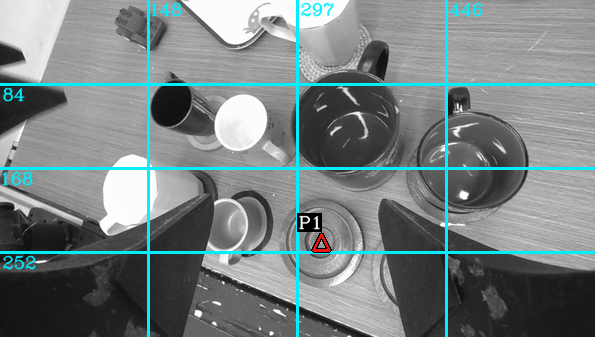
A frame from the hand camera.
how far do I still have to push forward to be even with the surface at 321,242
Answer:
about 9.2 cm
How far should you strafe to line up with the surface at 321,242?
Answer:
right 3.1 cm
